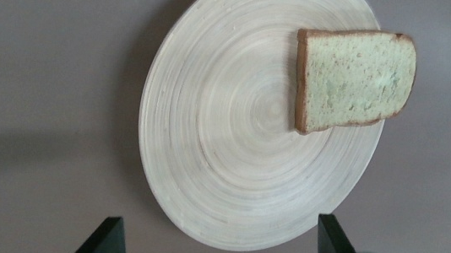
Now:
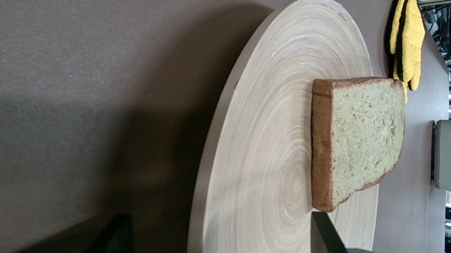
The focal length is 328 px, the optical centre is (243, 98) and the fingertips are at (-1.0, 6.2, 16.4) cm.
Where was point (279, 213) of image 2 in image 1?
[251, 124]
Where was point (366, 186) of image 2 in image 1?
[350, 124]
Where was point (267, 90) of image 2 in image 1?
[231, 35]
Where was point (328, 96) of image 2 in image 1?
[303, 43]
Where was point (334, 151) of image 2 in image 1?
[309, 88]
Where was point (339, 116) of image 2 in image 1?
[316, 61]
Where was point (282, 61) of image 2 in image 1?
[248, 14]
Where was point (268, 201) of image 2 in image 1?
[237, 112]
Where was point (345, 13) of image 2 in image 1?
out of view
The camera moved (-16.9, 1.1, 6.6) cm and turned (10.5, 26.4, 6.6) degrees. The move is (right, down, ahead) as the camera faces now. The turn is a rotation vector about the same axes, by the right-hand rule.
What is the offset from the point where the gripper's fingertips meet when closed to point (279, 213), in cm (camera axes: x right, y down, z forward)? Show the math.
Match in image 1: (251, 124)
Lens distortion: small
With the camera's turn undone = (251, 124) rotated by (-10.5, -26.4, -6.6) degrees = (95, 201)
Parallax in x = 95 - 279 = -184 px
Pixels from centre = 95 - 243 = -148 px
Depth = (focal length * move right - pixels from centre * move ahead) / parallax = (328 * (-16.9) - (-148) * 6.6) / (-184) = (-5543.2 - (-976.8)) / (-184) = -4566.4 / (-184) = 24.8 cm
Right of the camera = (x - centre x) * depth / focal length = (279 - 243) * 24.8 / 328 = 2.7 cm
Down from the camera = (y - centre y) * depth / focal length = (213 - 98) * 24.8 / 328 = 8.7 cm
From the fingertips = (right, down, depth) - fingertips = (2.7, 8.7, 24.8) - (-1.0, 6.2, 16.4) = (3.7, 2.5, 8.4) cm
Between the fingers? no
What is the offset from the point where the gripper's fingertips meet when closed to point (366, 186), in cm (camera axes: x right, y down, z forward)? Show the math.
Match in image 1: (350, 124)
Lens distortion: small
With the camera's turn undone = (350, 124) rotated by (-10.5, -26.4, -6.6) degrees = (201, 181)
Parallax in x = 201 - 366 = -165 px
Pixels from centre = 201 - 243 = -42 px
Depth = (focal length * move right - pixels from centre * move ahead) / parallax = (328 * (-16.9) - (-42) * 6.6) / (-165) = (-5543.2 - (-277.2)) / (-165) = -5266 / (-165) = 31.9 cm
Right of the camera = (x - centre x) * depth / focal length = (366 - 243) * 31.9 / 328 = 12.0 cm
Down from the camera = (y - centre y) * depth / focal length = (186 - 98) * 31.9 / 328 = 8.6 cm
From the fingertips = (right, down, depth) - fingertips = (12.0, 8.6, 31.9) - (-1.0, 6.2, 16.4) = (13.0, 2.4, 15.5) cm
Between the fingers? no
